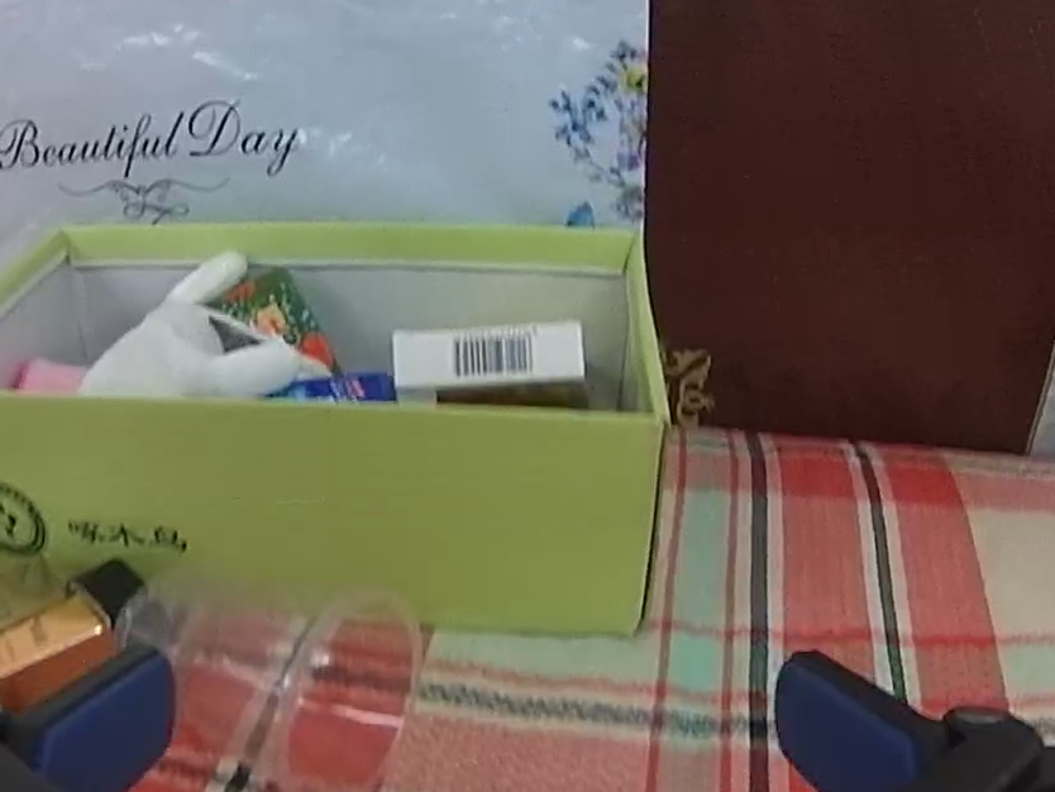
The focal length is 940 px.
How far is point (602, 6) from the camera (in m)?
0.360
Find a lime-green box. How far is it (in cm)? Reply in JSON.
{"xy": [278, 492], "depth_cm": 29.1}
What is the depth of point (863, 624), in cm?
31.1
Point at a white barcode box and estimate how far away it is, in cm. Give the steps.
Location: (488, 354)
Edges: (392, 364), (584, 353)
Apparent size = sqrt((584 - 392)^2 + (364 - 353)^2) = 192 px
Real size: about 6.6 cm
Depth = focal length * real size / apparent size = 940 * 6.6 / 192 = 32.3 cm
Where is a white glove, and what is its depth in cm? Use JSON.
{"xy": [191, 354], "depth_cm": 34.0}
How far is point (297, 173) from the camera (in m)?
0.416
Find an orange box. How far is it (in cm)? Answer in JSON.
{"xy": [0, 655], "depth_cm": 26.0}
